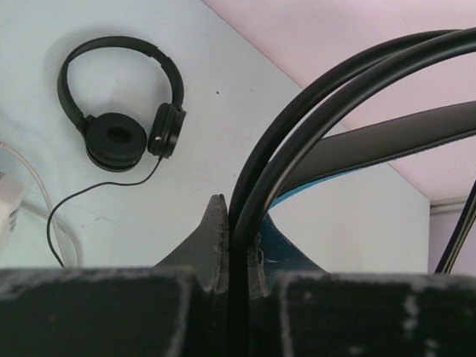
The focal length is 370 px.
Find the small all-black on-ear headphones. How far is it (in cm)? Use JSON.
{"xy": [113, 135], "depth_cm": 43.0}
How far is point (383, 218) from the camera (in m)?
0.796
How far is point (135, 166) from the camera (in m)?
0.443
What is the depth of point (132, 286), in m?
0.034
